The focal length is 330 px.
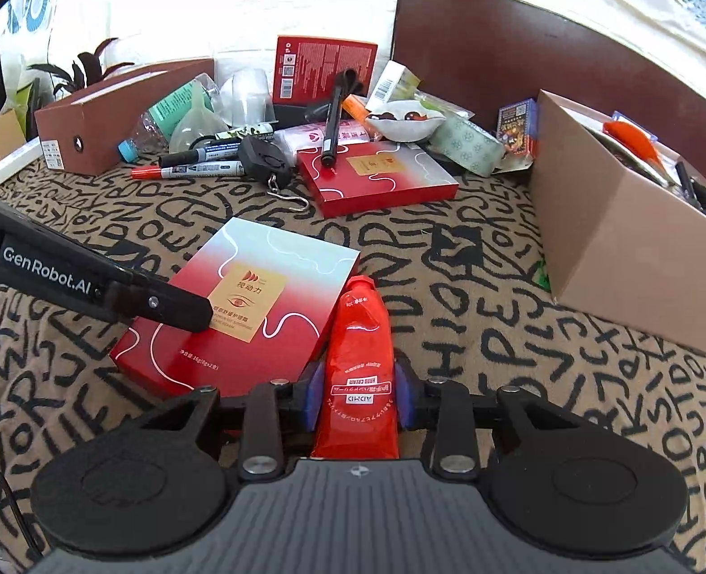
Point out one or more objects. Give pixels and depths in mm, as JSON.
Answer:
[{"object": "red hand cream tube", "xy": [360, 354], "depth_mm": 136}, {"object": "open cardboard box", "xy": [620, 246], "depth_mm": 171}, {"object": "brown box", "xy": [104, 125], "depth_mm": 309}]

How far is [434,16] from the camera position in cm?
33.6

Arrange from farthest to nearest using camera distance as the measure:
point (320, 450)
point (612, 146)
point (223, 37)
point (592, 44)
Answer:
1. point (223, 37)
2. point (592, 44)
3. point (612, 146)
4. point (320, 450)

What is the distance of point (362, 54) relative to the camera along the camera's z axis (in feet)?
1.24

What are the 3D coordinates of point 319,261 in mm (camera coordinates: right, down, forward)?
(-21, -15, 205)

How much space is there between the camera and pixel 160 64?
476 millimetres

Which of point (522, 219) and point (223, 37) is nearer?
point (522, 219)

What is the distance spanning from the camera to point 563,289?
21.3 centimetres

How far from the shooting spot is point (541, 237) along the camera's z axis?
11.13 inches

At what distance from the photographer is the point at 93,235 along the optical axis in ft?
0.79

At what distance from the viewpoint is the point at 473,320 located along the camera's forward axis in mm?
205

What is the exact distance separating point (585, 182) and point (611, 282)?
0.07 m

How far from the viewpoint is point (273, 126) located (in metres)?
0.42

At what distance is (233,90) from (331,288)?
14.37 inches

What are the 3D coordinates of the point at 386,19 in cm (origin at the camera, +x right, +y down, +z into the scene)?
(4.6, -38.2, 36.7)

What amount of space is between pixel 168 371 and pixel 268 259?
0.304 feet

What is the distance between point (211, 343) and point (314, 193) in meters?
0.18
